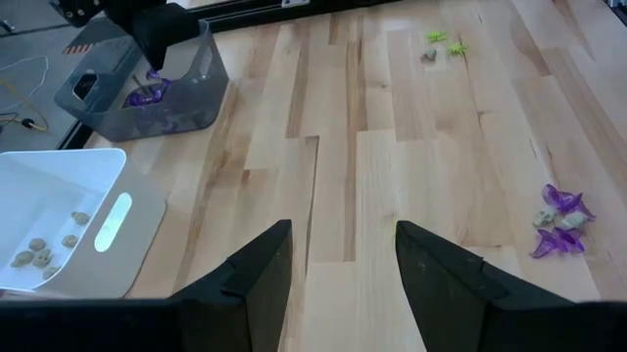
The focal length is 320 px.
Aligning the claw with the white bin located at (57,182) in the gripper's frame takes 323mm left and 77mm down.
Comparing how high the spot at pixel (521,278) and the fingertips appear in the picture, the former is lower.
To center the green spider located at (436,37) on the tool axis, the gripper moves 153mm right and 90mm up.
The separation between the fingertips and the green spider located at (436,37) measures 416mm.
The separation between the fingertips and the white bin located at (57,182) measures 419mm.
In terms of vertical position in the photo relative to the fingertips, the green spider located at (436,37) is further up.
